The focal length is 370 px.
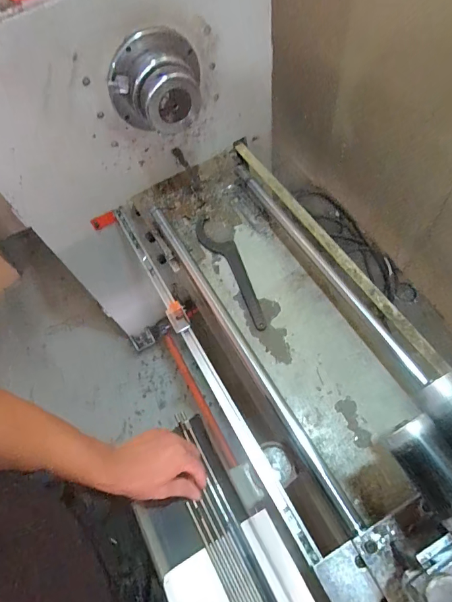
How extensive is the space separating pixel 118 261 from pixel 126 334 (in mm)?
452

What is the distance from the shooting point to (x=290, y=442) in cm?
64.9

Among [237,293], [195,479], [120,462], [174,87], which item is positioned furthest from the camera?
[237,293]

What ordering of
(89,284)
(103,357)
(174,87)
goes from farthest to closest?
(103,357) → (89,284) → (174,87)

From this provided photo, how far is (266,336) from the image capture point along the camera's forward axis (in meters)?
0.73

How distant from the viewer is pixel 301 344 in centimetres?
72.0

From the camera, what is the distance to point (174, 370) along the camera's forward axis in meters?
1.37

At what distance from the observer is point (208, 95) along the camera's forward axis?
806mm

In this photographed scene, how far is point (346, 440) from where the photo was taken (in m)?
0.63

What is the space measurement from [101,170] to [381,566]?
87.1 cm

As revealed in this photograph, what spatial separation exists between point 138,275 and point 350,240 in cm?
92.5

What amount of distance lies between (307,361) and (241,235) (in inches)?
12.65

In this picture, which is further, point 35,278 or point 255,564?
point 35,278

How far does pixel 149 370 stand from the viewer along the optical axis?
4.531 feet

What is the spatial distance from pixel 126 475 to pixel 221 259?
490mm

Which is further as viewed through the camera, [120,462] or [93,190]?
[93,190]

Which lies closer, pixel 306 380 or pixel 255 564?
pixel 255 564

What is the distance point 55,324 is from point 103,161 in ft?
2.94

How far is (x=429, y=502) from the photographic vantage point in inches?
15.00

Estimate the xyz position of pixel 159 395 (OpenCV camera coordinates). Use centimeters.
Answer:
(-24.3, 34.4, 134.8)

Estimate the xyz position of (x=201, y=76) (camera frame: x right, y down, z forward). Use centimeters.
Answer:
(-5.0, -46.5, 76.9)

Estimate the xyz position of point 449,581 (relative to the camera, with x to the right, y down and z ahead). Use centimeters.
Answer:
(20.1, 25.1, 33.3)

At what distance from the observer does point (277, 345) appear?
724 mm
